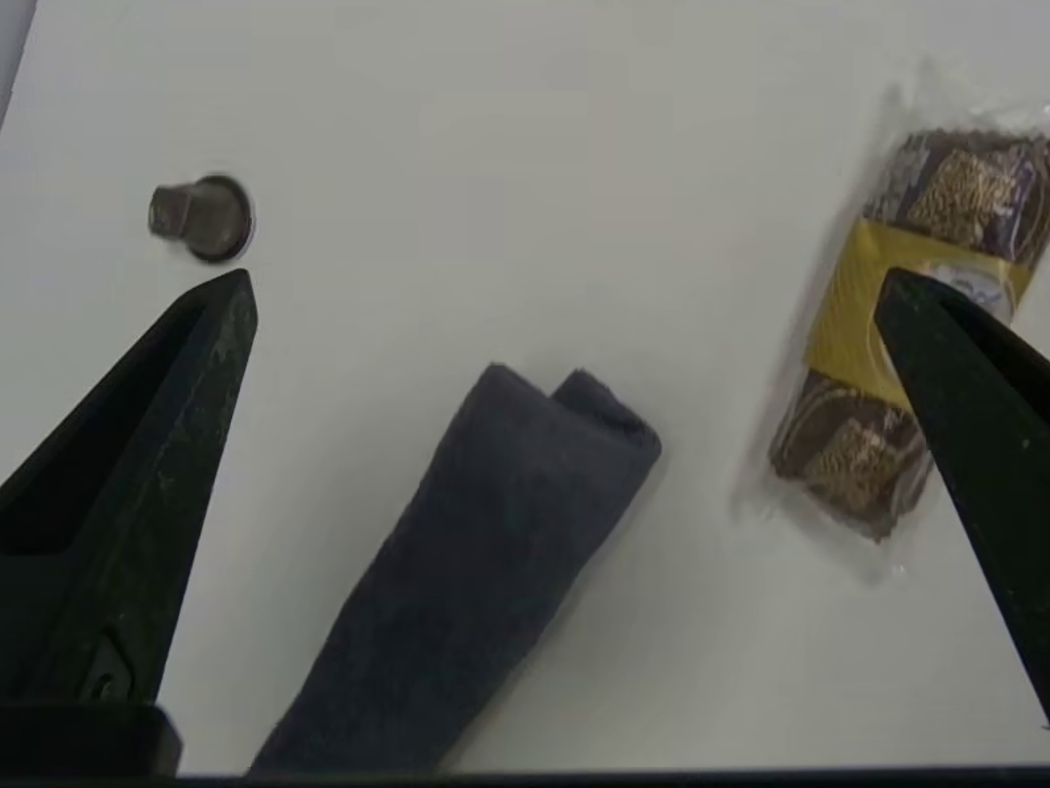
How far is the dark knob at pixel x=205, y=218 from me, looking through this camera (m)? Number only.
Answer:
0.322
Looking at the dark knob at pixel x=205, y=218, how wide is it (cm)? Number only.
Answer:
3.8
